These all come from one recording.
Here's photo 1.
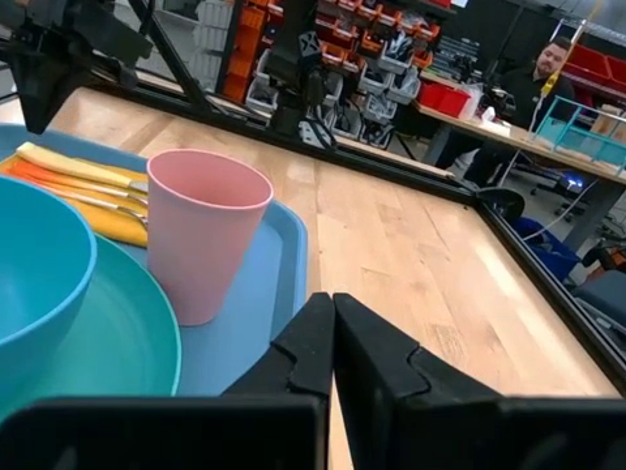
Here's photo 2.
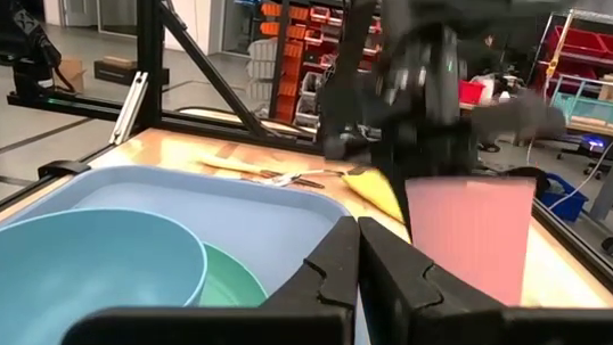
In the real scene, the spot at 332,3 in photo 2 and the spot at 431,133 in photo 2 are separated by 2200 mm, point to point.
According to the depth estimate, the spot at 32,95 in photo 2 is 703 mm from the camera.
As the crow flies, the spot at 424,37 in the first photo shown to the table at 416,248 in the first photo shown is 1751 mm.
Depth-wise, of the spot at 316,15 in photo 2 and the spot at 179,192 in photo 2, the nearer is the spot at 179,192 in photo 2.
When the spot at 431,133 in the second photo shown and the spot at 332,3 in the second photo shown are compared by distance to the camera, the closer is the spot at 431,133 in the second photo shown.
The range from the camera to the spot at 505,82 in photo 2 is 2350 mm.
